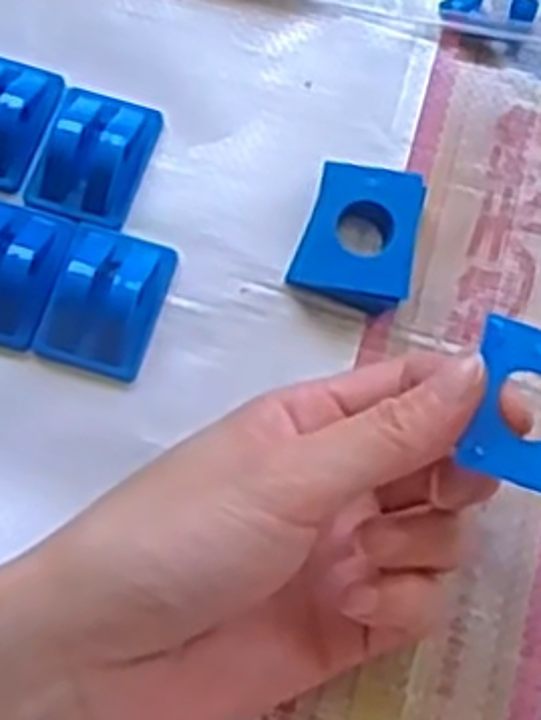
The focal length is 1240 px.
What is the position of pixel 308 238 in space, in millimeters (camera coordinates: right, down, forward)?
(12, -38, 387)

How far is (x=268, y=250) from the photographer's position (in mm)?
393

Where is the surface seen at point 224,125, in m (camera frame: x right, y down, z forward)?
(-0.015, -0.078, 0.404)

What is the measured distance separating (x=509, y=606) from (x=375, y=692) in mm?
45

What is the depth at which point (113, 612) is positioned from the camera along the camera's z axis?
0.296 meters

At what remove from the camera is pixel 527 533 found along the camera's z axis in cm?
36.8

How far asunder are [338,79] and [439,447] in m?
0.153

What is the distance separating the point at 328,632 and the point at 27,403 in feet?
0.378

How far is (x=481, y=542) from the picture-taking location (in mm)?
369

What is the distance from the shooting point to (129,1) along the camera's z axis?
1.370 feet

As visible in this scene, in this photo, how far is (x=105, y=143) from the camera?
1.272ft

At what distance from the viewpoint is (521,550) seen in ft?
1.206

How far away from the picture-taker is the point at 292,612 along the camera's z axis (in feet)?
1.105

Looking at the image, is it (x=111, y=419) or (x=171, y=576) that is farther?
(x=111, y=419)

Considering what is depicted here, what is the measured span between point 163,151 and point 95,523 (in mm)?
143

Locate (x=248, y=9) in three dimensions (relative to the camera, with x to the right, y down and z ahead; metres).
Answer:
(-0.008, -0.121, 0.414)

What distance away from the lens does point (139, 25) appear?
0.414 metres

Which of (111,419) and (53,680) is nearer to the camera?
(53,680)

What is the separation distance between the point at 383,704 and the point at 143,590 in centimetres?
9.7

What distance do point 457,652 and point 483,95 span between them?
174 millimetres
